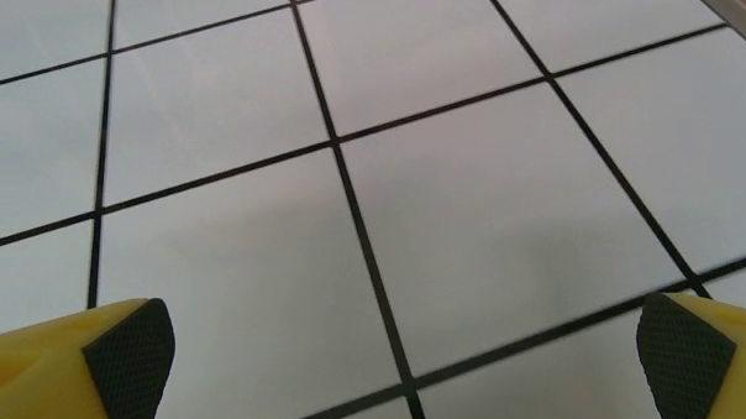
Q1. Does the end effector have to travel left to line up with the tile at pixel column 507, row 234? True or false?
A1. False

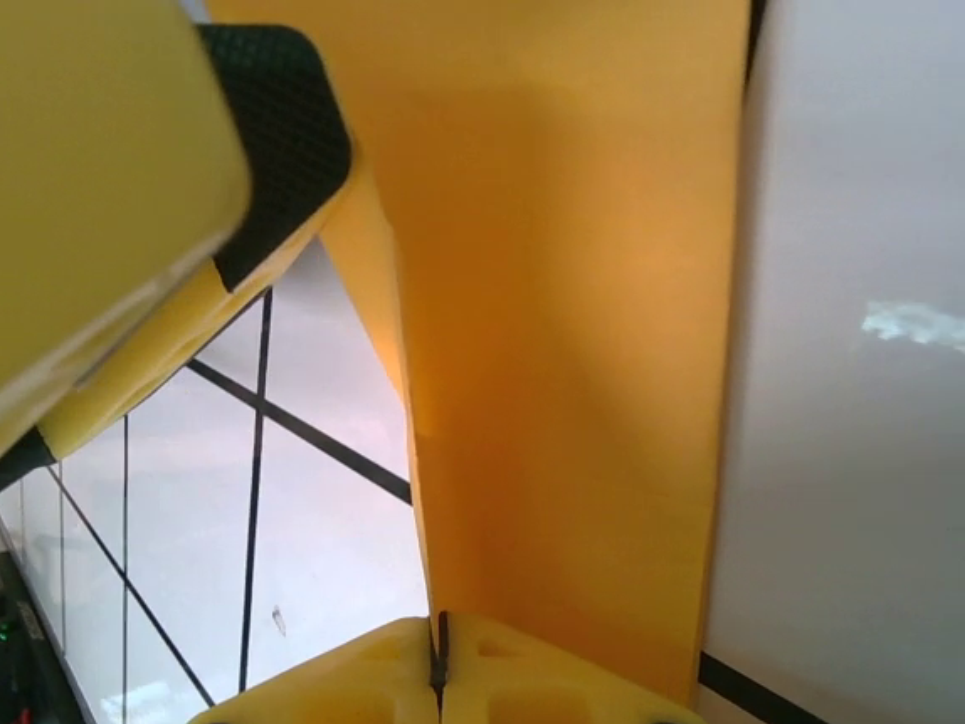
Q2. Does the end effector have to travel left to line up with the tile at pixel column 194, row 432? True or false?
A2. True

